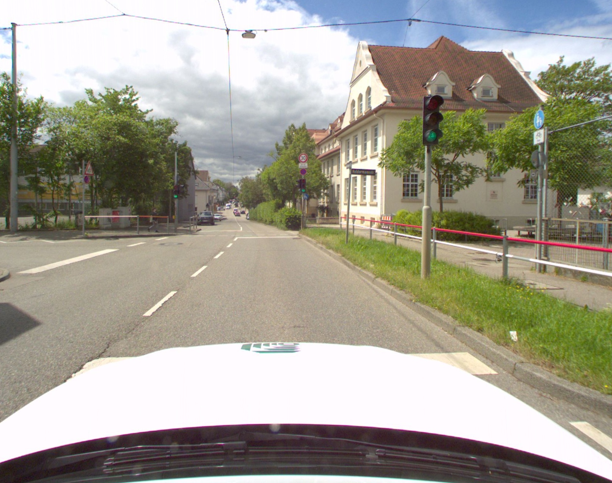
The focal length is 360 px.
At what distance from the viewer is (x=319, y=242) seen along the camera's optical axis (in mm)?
14425

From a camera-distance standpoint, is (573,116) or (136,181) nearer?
(573,116)

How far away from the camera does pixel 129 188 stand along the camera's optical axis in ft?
82.1

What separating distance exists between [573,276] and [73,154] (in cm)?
2248

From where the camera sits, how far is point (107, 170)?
22.3 m

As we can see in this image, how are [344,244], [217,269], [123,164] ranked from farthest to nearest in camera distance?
1. [123,164]
2. [344,244]
3. [217,269]

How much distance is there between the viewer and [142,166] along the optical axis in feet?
82.3

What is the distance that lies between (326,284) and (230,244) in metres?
8.68

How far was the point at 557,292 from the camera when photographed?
6.76 meters

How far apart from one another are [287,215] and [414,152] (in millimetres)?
11437

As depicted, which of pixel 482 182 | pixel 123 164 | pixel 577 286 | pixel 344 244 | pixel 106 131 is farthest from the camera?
pixel 482 182

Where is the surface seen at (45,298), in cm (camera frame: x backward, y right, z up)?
(-590, -459, -99)

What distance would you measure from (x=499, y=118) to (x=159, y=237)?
27.2 metres

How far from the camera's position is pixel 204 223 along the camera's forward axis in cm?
3825

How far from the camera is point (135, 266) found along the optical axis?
9.37m

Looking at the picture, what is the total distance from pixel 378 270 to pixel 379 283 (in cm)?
57

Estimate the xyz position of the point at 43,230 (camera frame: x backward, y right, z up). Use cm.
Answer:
(-1822, -1455, 54)

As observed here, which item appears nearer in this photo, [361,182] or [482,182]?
[482,182]

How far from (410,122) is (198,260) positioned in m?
11.8

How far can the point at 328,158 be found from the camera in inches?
2242

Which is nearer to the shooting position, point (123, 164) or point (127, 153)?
point (127, 153)

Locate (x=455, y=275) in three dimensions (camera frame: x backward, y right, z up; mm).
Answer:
(-7039, 2689, -592)

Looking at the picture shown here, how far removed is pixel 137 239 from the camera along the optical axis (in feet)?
55.8
